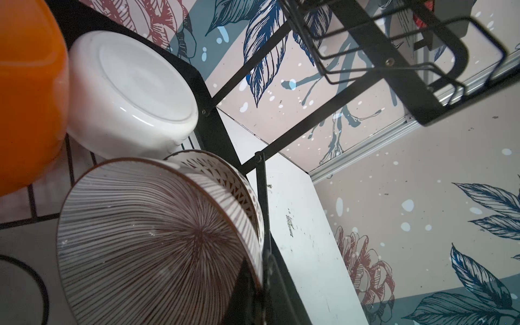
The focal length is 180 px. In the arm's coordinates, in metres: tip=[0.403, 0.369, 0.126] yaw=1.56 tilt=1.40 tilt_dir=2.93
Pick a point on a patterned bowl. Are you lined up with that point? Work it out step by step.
Patterned bowl: at (158, 235)
Going straight down, the gripper lands at: (181, 292)
Offset right in the image ≈ -0.029 m
Offset up in the image ≈ 0.027 m
Image right, in the arm's axes = (cos(yaw), sin(yaw)) = (cos(1.56), sin(1.56)) = (0.011, 1.000)
Image up, in the arm's axes = (-sin(yaw), cos(yaw)) = (-1.000, 0.011)
Move = offset right × image right + offset up × image up = -0.029 × (0.011, 1.000) + 0.027 × (-1.000, 0.011) = (-0.027, -0.029) m
Goal = tip + move = (0.403, 0.369) + (-0.027, -0.029) = (0.376, 0.340) m
Distance to move = √((-0.027)² + (-0.029)²) = 0.040 m
Lined up (within 0.02 m)? 0.040 ≥ 0.02, so no
